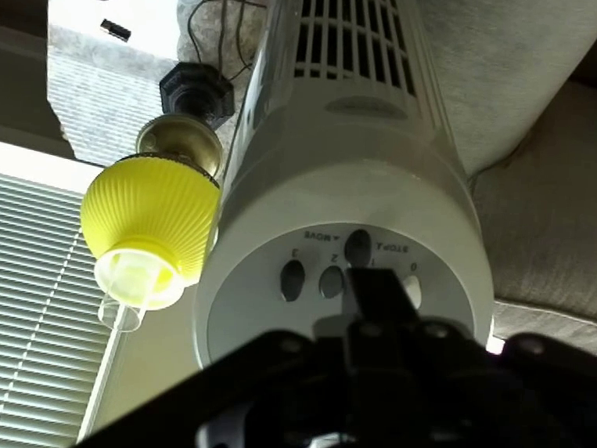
I'm wondering how far the small top buttons at 332,282 is from the point at 62,76. In inches, please. Roughly is fine. Return JSON.
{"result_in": 36}
How much is the distance from the point at 120,352 to the point at 16,128, in inches? Roughly is fine. Return JSON.
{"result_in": 24}
Tell me the distance between the camera and the point at 120,352. In inches, please. Roughly is fine. Return JSON.
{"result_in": 38}
Find how much deeper the point at 13,297 is than the small top buttons at 332,282 in this image. In inches, please. Roughly is fine. Return JSON.
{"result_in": 28}
Is the point at 221,61 less than 30 inches from the camera? Return JSON.
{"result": false}
Need depth of the point at 62,76 from the camera. In inches, please. Roughly is fine. Return JSON.
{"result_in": 40}
